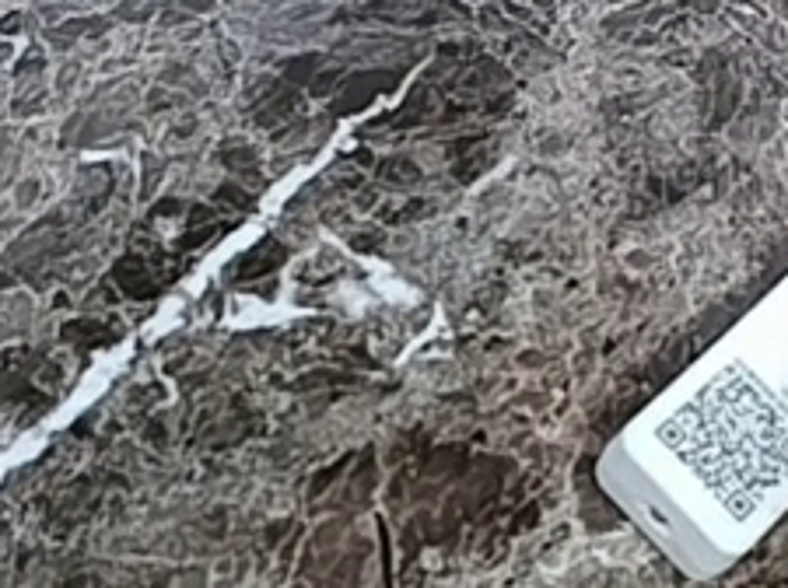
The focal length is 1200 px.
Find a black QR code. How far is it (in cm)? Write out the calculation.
Pixel: (733, 432)
Edges: (698, 397), (778, 481)
Apparent size = √((778 − 698)² + (481 − 397)²) = 116 px
True size ≈ 2.4 cm
Distance = focal length × true size ÷ apparent size = 1200 × 2.4 ÷ 116 = 24.8 cm
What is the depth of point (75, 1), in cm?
29.6
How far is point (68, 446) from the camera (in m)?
0.240
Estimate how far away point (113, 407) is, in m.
0.245
